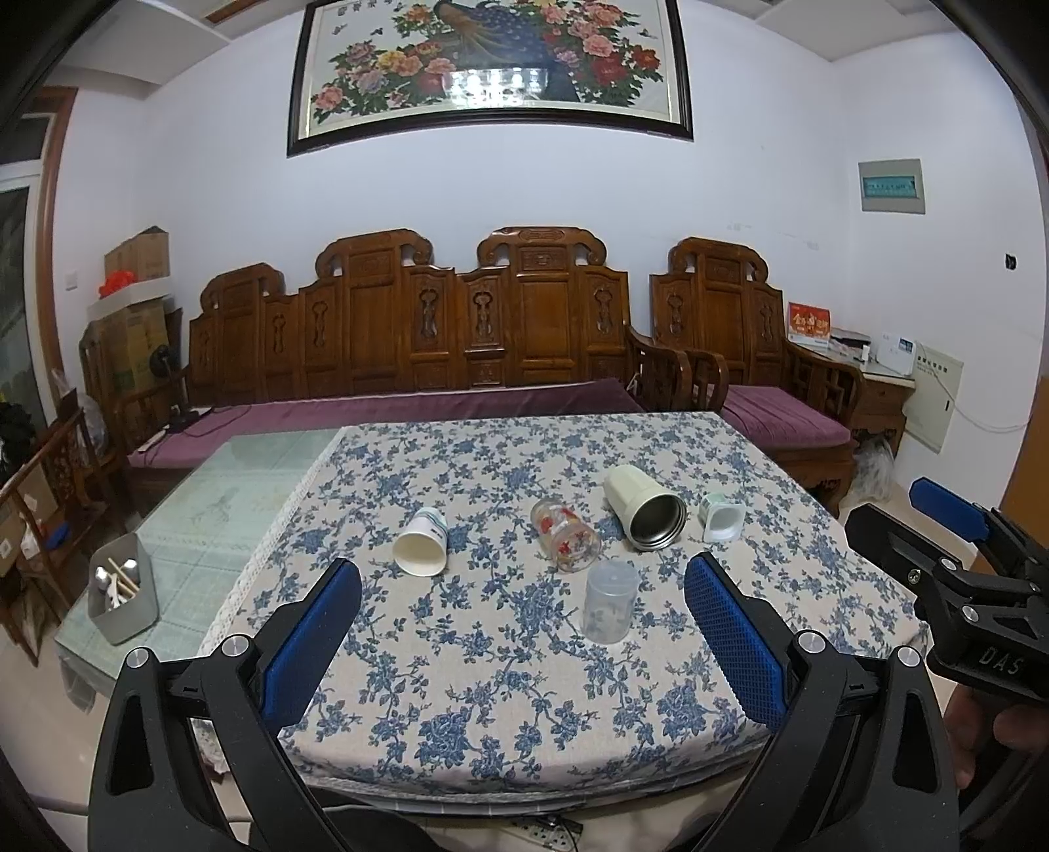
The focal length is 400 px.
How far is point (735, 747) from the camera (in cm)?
29.2
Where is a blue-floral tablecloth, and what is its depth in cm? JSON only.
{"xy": [524, 662], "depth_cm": 38.1}
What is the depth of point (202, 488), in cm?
68.8
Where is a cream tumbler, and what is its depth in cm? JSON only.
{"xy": [646, 506], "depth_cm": 55.6}
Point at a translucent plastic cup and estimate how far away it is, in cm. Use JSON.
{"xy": [611, 609], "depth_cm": 37.3}
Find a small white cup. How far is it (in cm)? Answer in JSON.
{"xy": [721, 517], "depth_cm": 53.6}
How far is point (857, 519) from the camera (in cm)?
10.9
